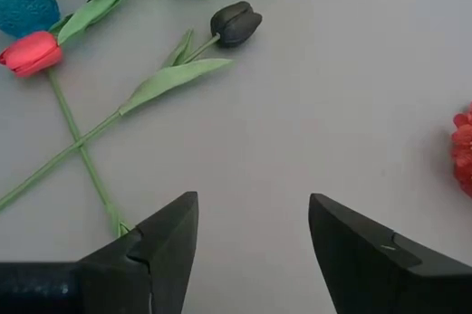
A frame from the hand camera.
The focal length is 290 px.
The distance between the lens and the black bud is 25 cm.
Measured from the camera, the red-pink tulip is 23 cm away.
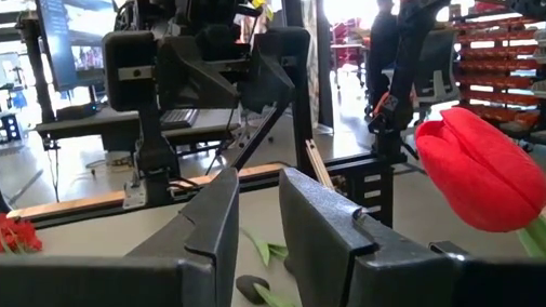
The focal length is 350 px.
The distance between the lens and the red tulip is 12 cm.
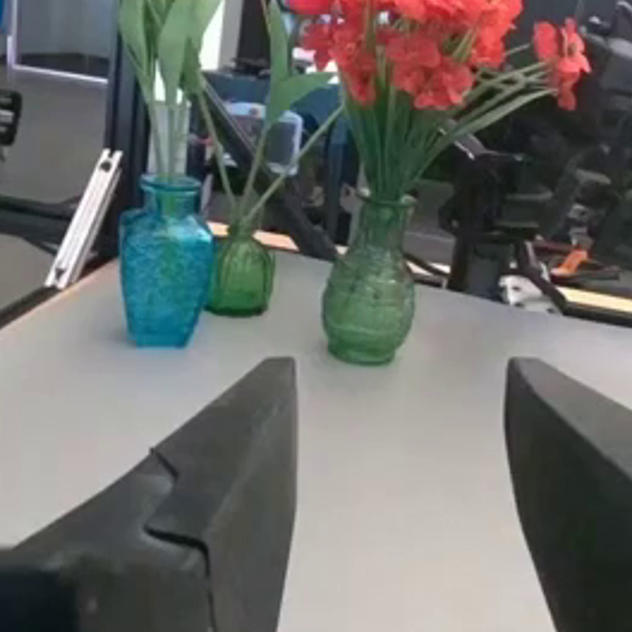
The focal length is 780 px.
The distance between the lens and the smaller green vase at x=240, y=271 is 67 cm.
